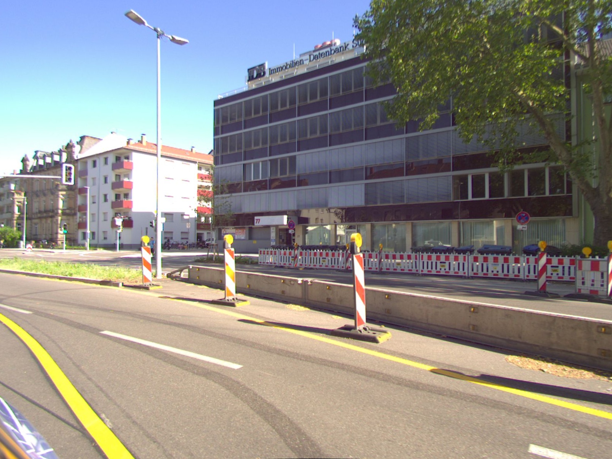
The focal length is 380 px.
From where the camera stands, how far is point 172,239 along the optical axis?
2401 inches

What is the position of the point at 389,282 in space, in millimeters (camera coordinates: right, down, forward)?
(3047, 1867, 13684)

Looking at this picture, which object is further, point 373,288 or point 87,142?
point 87,142

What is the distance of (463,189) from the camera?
3003 centimetres

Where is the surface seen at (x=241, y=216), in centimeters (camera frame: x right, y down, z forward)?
(-677, -136, 4064)

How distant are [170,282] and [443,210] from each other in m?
21.4

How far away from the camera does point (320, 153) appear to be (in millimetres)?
34634

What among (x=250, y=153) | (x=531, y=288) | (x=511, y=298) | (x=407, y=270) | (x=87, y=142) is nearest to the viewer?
(x=511, y=298)

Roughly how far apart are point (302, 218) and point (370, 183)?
25.1ft

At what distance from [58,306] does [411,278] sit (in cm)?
1307

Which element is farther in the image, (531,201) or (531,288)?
(531,201)

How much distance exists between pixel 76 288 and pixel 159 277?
2571 mm

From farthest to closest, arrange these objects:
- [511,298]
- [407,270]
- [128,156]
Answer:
[128,156], [407,270], [511,298]

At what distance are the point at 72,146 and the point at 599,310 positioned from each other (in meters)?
75.2

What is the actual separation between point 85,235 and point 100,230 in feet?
15.7

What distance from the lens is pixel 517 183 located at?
3058cm

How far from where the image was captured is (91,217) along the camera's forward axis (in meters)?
61.1

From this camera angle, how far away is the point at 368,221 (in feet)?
104

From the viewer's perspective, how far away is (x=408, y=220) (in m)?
29.8

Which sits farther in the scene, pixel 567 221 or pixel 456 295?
pixel 567 221

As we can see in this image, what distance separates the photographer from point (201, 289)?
35.5 feet

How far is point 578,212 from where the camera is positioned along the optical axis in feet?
77.4

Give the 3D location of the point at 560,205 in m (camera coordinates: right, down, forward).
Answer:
(16.20, -1.45, 23.77)
